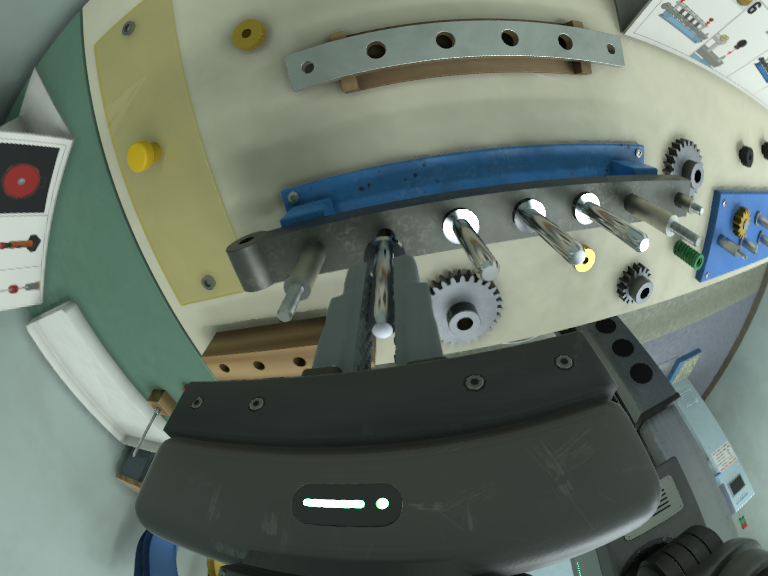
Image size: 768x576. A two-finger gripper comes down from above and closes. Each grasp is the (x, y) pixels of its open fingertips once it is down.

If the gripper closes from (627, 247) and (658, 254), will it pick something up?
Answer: No

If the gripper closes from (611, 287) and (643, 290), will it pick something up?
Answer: Yes

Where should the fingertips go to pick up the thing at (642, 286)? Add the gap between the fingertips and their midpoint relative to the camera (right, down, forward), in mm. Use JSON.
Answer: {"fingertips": [[622, 308], [645, 257]], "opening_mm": 75, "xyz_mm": [313, -5, 278]}

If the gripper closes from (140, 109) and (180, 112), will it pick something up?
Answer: No

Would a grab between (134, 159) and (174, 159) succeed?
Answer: Yes

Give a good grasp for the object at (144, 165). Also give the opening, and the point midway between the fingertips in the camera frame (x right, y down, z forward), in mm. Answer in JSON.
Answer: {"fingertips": [[146, 121], [164, 181]], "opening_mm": 67, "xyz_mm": [-223, -133, 207]}

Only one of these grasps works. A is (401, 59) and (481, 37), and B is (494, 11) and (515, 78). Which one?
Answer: B

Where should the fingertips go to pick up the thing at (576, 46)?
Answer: [[464, 16], [477, 74]]

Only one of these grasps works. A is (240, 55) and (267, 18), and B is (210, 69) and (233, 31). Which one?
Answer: A

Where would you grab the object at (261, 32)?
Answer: [[237, 60], [271, 13]]

